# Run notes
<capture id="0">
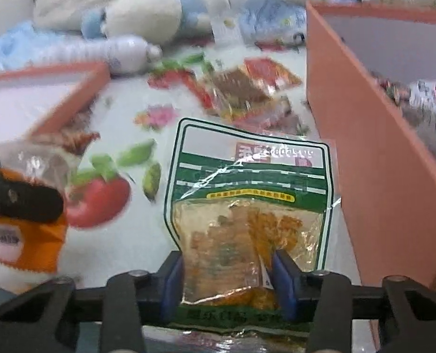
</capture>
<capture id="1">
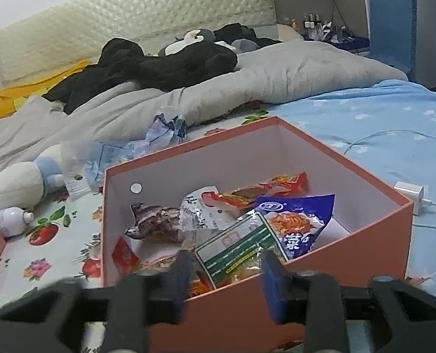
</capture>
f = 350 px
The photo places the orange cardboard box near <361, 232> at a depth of 29.0 cm.
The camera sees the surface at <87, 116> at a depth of 91.3 cm.
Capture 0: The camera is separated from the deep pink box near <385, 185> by 16.5 cm.
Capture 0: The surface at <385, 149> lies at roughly 16.2 cm from the camera.
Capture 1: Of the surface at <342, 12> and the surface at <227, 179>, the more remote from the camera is the surface at <342, 12>.
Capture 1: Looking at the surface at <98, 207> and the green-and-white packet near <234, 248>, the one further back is the surface at <98, 207>.
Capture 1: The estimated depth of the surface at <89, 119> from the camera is 90.4 cm.
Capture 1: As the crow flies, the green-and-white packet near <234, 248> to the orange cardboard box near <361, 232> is 18.0 cm.
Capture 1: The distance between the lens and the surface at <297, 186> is 56.3 cm.
